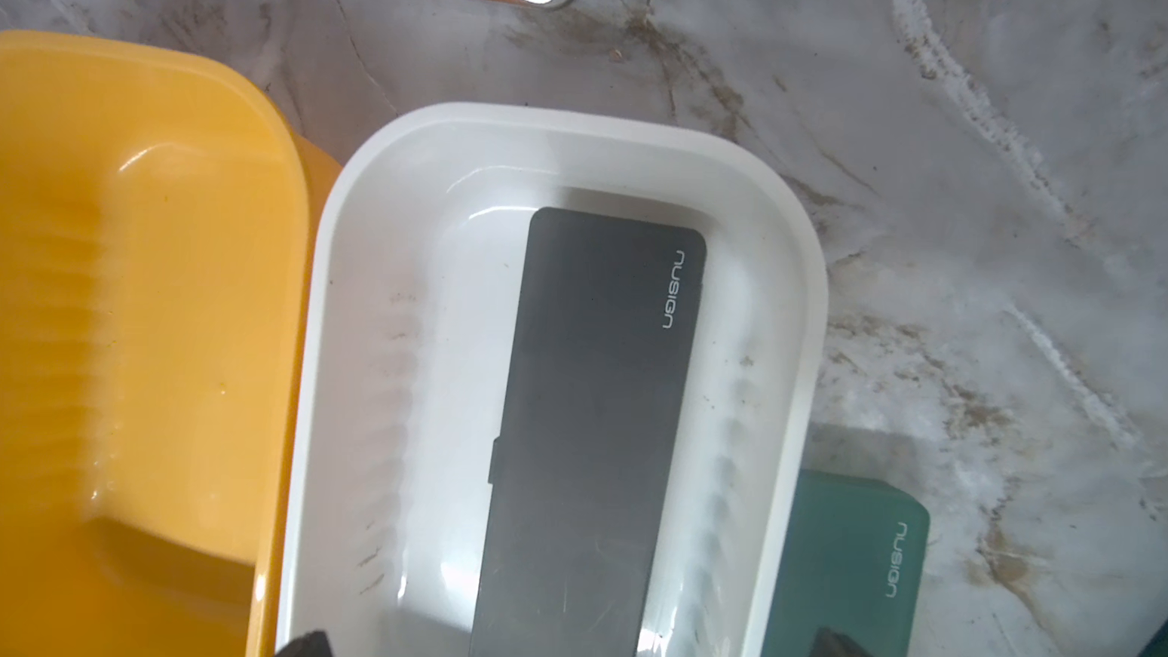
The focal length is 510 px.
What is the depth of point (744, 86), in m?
0.206
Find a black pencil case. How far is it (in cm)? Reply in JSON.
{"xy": [579, 455], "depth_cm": 20.0}
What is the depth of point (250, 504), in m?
0.251
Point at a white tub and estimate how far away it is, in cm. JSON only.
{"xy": [798, 236], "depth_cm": 14.5}
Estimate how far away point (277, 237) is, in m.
0.236
